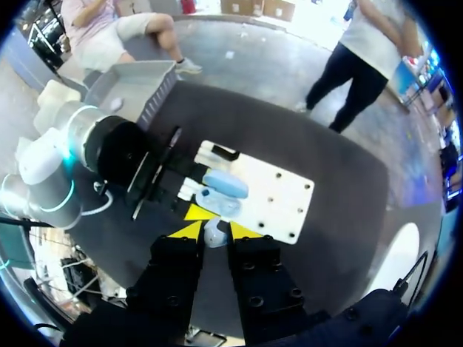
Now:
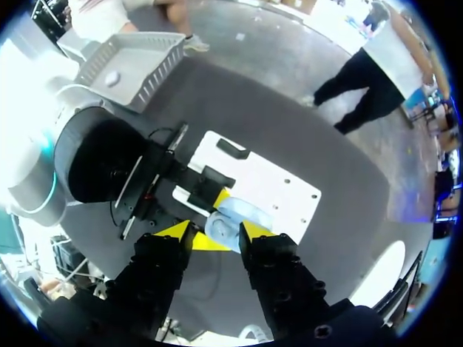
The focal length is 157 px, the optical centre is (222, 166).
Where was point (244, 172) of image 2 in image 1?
[236, 170]
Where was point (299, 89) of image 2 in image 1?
[291, 97]
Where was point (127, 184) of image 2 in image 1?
[138, 171]
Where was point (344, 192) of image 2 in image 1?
[337, 180]
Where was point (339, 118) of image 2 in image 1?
[332, 118]
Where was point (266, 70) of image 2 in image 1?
[257, 84]
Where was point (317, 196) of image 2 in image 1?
[310, 186]
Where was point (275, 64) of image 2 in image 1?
[265, 77]
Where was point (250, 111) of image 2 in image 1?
[238, 119]
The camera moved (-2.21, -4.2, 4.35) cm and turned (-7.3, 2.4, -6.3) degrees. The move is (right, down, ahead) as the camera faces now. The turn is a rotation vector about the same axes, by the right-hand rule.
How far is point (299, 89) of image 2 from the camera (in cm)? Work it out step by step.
Same point in image 1: (291, 97)
Lens distortion: too large to triangulate
Depth by eye ≈ 114.4 cm
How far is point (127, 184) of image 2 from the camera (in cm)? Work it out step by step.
Same point in image 1: (138, 171)
Lens distortion: too large to triangulate
Depth by eye ≈ 11.7 cm
